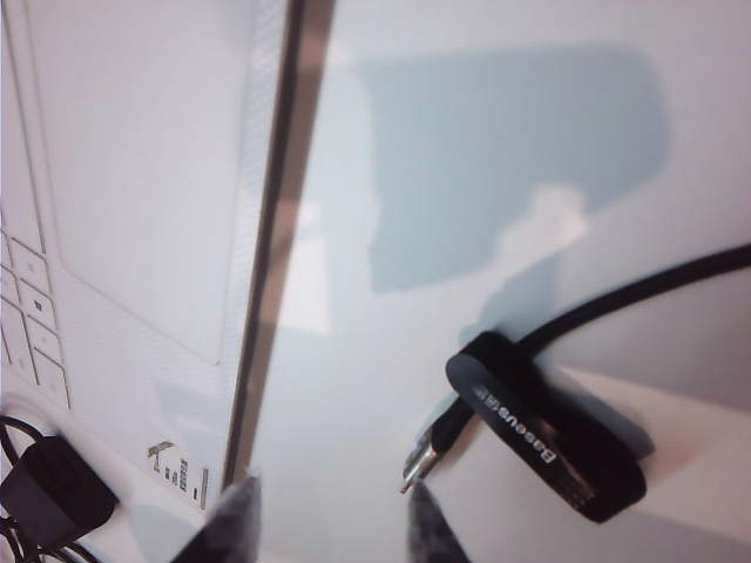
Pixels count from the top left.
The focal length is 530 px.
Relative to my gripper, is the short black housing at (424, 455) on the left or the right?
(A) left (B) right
(B)
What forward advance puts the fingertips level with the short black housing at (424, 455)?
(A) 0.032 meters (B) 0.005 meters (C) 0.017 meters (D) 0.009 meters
(A)
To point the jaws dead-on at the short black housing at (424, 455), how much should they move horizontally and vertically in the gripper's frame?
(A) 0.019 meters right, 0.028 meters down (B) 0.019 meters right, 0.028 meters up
(A)
